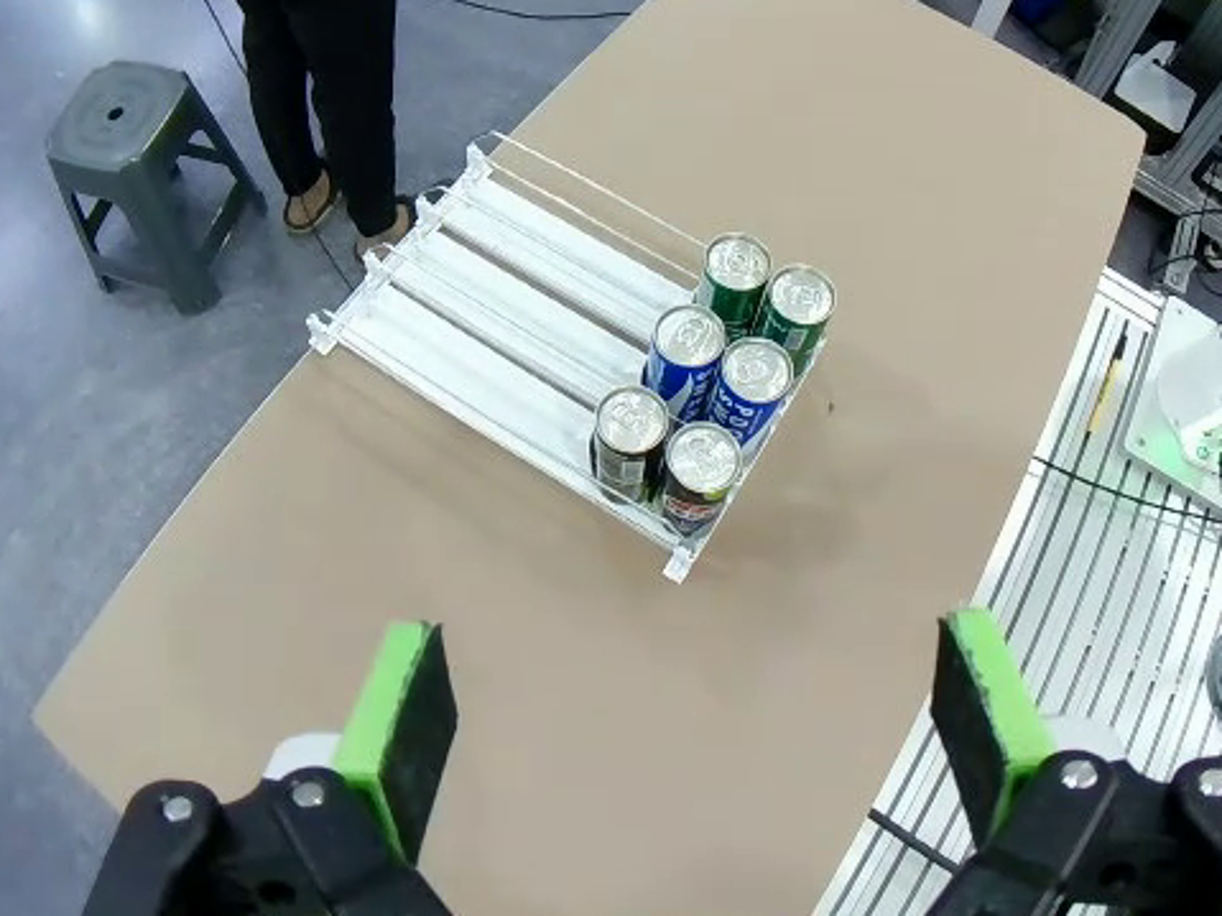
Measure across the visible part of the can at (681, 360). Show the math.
Actual size: about 5.0 cm
Opposite edges: (648, 350), (716, 371)
Apparent size = sqrt((716 - 648)^2 + (371 - 350)^2) = 71 px
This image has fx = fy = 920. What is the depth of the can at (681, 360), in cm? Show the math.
Distance = focal length * actual size / apparent size = 920 * 5.0 / 71 = 64.8 cm
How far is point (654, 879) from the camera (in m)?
0.595
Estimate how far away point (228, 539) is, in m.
0.669
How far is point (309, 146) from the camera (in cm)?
166.7
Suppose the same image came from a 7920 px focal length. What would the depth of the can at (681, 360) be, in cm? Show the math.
Distance = focal length * actual size / apparent size = 7920 * 5.0 / 71 = 557.7 cm
